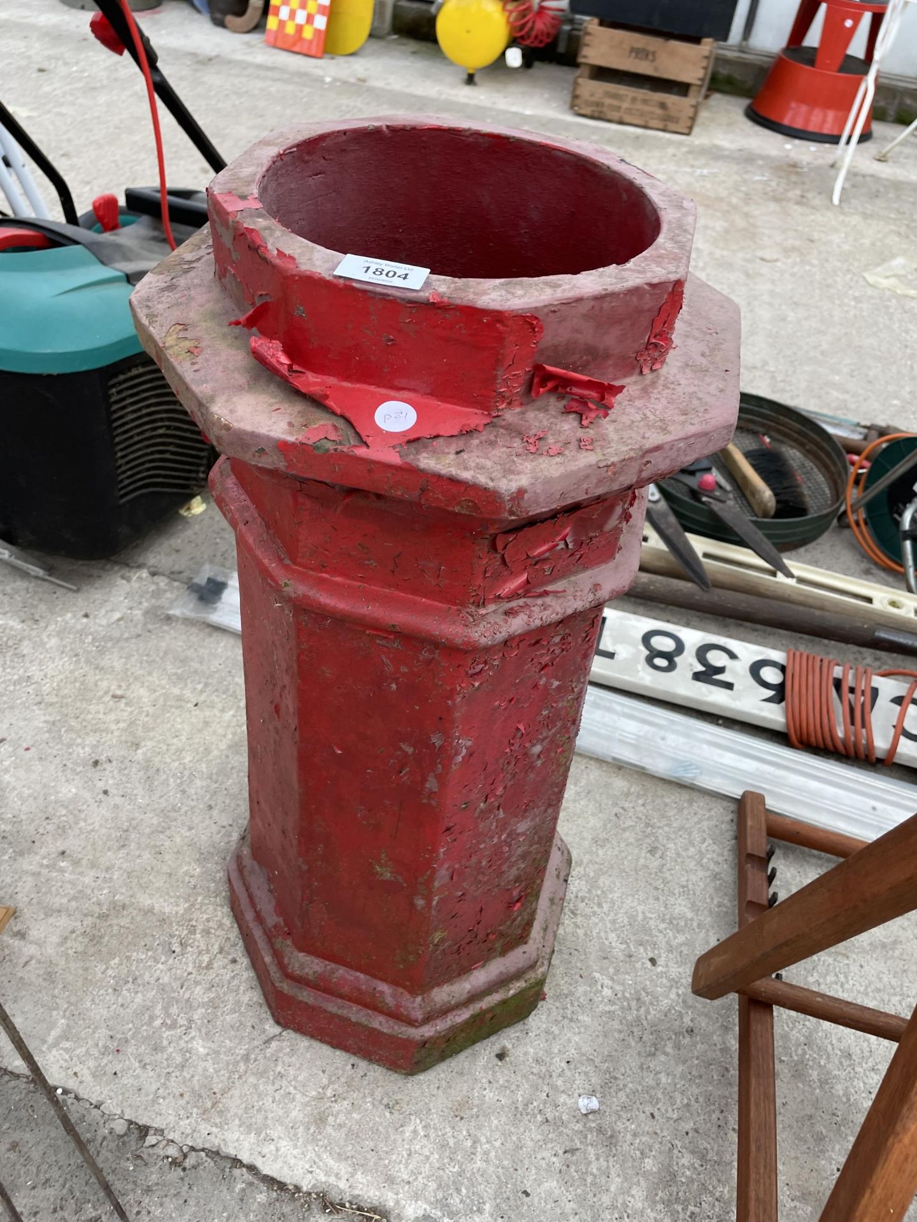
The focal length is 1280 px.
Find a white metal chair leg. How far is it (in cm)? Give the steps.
Location: (855, 136)
Edges: (835, 207), (874, 65)
Span in pixels = √((874 - 835)² + (207 - 65)²) = 147 px
Physical span ≈ 40.7 cm
Depth = focal length · physical span / span in pixels = 1280 · 40.7 / 147 = 354.4 cm
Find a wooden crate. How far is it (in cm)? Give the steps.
Location: (641, 78)
Edges: (579, 71), (705, 86)
Span in pixels = √((705 - 579)² + (86 - 71)²) = 127 px
Physical span ≈ 38.8 cm
Depth = focal length · physical span / span in pixels = 1280 · 38.8 / 127 = 391.1 cm
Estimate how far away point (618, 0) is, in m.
3.694
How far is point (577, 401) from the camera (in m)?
1.219
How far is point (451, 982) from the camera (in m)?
1.597
